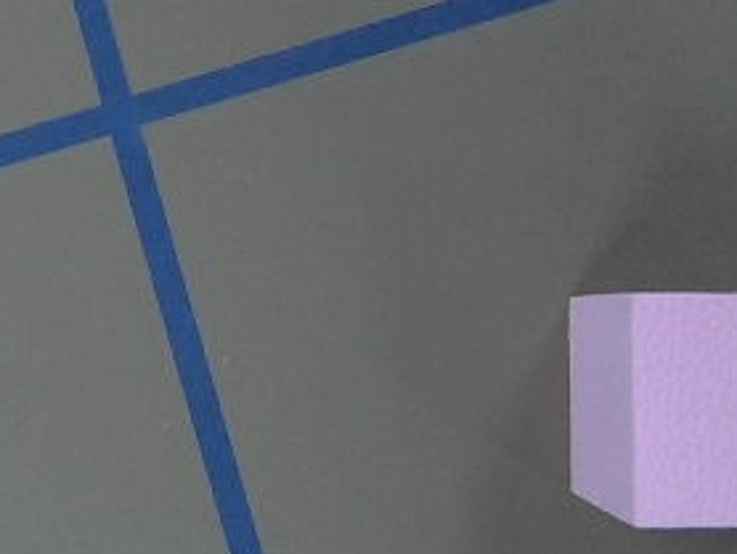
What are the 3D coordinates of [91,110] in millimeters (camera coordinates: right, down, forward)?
(-87, -53, 382)

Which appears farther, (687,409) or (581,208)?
(581,208)

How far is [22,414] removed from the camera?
378mm

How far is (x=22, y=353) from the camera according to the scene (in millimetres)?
378

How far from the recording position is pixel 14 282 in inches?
14.88

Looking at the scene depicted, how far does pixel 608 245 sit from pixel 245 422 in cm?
12.7

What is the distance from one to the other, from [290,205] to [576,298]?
0.304ft

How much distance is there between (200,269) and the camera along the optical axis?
386 millimetres

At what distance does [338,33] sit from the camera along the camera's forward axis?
15.45 inches

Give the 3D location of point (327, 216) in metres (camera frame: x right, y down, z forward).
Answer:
(-0.013, -0.019, 0.391)

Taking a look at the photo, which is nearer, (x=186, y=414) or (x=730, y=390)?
(x=730, y=390)

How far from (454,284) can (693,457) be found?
93 mm

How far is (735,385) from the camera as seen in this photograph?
339 millimetres

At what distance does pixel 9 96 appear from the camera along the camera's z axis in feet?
1.24

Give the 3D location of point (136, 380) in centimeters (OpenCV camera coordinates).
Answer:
(-7.3, 3.3, 38.3)

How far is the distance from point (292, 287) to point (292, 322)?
1.1cm

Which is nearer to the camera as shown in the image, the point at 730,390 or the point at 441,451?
the point at 730,390

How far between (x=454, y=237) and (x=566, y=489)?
0.09 meters

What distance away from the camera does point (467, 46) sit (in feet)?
1.30

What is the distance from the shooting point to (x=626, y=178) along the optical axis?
1.325ft

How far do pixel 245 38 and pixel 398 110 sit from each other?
0.176ft
